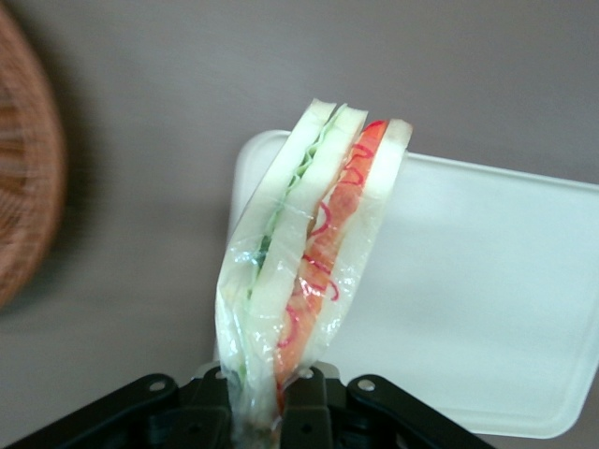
<question>Looking at this photo, what's the depth of point (569, 48)? Tell me briefly.</question>
<answer>The depth is 29.9 cm.</answer>
<question>What's the distance from my viewpoint to point (430, 41)? Tell me briefly.</question>
<answer>29.0 cm, roughly.</answer>
<question>What is the distance between the camera and point (184, 34)? Tell me briefly.</question>
<answer>The depth is 27.5 cm.</answer>
<question>Which is closest to the camera between point (508, 254) and point (289, 362)? Tell me briefly.</question>
<answer>Point (289, 362) is closer to the camera.</answer>
<question>Tell me: point (503, 399) or point (380, 131), which is nearer the camera? Tell me briefly.</question>
<answer>Point (380, 131) sits closer.</answer>
<question>Give me the direct distance from point (289, 362) to point (430, 41). Tell me briefly.</question>
<answer>Around 28.3 cm.</answer>
